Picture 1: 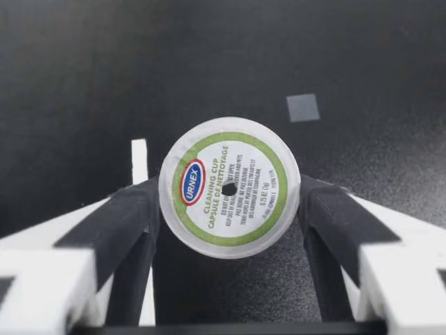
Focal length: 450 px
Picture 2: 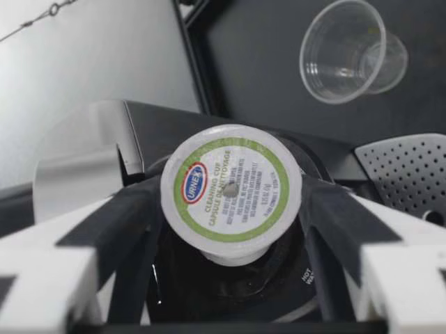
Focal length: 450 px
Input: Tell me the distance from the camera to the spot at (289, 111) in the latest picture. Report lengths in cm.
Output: 52.1 centimeters
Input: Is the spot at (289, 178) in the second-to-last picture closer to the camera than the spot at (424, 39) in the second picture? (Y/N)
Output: Y
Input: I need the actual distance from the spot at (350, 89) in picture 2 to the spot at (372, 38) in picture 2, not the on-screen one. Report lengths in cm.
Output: 5.9 centimeters
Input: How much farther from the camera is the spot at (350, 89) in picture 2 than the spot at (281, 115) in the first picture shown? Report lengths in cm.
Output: 15.1 centimeters
